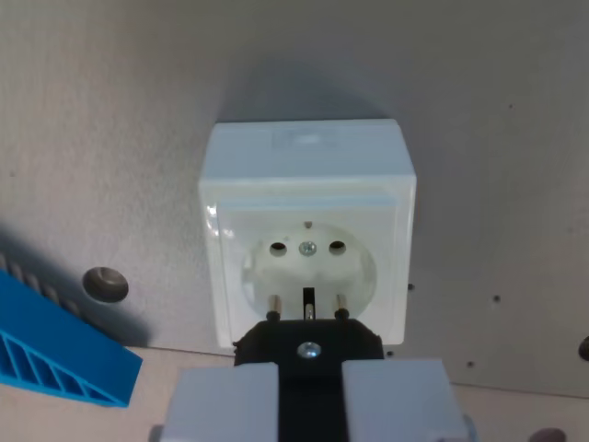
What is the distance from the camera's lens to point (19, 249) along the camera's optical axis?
0.22 m

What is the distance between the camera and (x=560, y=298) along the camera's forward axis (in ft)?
0.76

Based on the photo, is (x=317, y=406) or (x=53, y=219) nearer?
(x=317, y=406)

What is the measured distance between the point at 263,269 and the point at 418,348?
0.10 metres

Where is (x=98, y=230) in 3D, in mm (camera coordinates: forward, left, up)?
(218, 74, -2)

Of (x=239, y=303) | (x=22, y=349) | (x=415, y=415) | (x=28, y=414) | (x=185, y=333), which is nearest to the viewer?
(x=415, y=415)

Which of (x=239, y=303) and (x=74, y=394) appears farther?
(x=74, y=394)

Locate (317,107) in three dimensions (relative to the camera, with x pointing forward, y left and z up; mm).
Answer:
(193, -9, 40)

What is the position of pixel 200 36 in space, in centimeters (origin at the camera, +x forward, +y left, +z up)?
(18.2, 2.9, 6.1)

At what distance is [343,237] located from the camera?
0.17 metres

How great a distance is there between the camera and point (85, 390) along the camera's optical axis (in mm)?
214

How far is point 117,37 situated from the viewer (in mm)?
183

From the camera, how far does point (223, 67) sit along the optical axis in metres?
0.19

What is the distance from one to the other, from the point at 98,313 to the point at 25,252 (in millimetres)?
38

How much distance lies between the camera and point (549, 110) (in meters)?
0.19

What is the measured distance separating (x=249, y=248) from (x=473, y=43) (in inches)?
3.82

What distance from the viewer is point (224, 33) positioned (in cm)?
18.1

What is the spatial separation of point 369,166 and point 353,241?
2.4 cm

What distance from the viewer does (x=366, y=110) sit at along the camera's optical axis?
192mm

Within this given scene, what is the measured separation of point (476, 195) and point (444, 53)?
54 millimetres

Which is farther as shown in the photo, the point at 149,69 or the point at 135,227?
the point at 135,227

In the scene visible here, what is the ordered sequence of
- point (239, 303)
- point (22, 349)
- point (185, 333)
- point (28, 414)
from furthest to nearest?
point (28, 414), point (185, 333), point (22, 349), point (239, 303)

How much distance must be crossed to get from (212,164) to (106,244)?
0.256 feet
